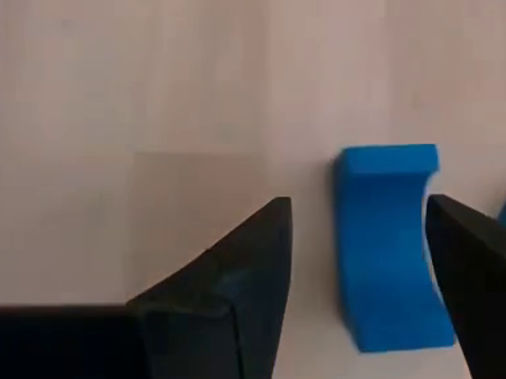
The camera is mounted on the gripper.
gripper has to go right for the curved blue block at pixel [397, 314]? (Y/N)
Y.
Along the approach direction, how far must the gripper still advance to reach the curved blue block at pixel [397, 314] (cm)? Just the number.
1.6
